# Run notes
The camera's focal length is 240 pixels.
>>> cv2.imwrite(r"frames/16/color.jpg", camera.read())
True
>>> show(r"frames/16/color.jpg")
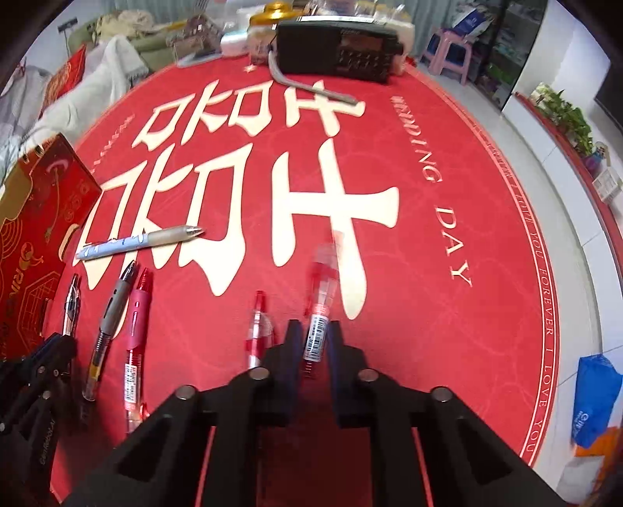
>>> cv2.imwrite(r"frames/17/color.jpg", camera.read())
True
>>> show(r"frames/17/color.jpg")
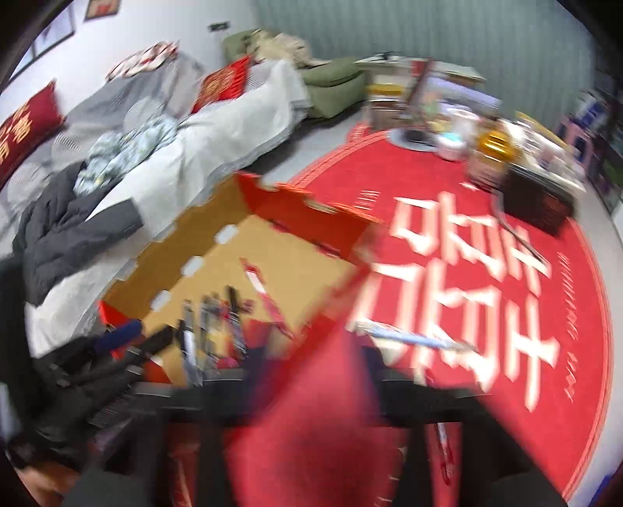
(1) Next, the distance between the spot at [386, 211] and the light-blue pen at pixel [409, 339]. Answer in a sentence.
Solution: The 3D distance between the spot at [386, 211] and the light-blue pen at pixel [409, 339] comes to 20.7 centimeters.
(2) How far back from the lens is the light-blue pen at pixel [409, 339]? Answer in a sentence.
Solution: Relative to the camera, the light-blue pen at pixel [409, 339] sits at a depth of 23.3 centimeters.
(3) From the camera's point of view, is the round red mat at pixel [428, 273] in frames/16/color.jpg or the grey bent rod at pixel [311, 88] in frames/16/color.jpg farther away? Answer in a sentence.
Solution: Checking the grey bent rod at pixel [311, 88] in frames/16/color.jpg against the round red mat at pixel [428, 273] in frames/16/color.jpg, the farther from the camera turns out to be the grey bent rod.
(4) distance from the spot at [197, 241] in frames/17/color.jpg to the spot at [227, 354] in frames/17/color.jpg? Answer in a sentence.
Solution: A straight line from the spot at [197, 241] in frames/17/color.jpg to the spot at [227, 354] in frames/17/color.jpg would be 18.6 centimeters long.
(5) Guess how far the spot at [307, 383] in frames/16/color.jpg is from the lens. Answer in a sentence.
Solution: The depth of the spot at [307, 383] in frames/16/color.jpg is 11.7 centimeters.
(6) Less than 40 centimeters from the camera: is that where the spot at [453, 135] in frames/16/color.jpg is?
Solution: Yep
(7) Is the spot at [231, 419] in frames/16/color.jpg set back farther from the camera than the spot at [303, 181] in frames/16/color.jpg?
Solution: Nope
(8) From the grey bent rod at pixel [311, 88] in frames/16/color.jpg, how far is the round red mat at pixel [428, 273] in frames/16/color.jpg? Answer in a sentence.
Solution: The actual distance between the grey bent rod at pixel [311, 88] in frames/16/color.jpg and the round red mat at pixel [428, 273] in frames/16/color.jpg is close to 24.3 centimeters.
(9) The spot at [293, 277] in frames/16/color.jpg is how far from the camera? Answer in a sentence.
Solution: The z-distance from the camera to the spot at [293, 277] in frames/16/color.jpg is 14.1 centimeters.
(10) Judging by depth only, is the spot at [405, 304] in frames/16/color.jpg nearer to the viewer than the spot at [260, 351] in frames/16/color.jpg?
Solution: Nope
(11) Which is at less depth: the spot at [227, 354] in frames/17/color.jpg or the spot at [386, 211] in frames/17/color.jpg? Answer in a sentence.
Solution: Out of the spot at [227, 354] in frames/17/color.jpg and the spot at [386, 211] in frames/17/color.jpg, closest to the camera is the spot at [227, 354] in frames/17/color.jpg.
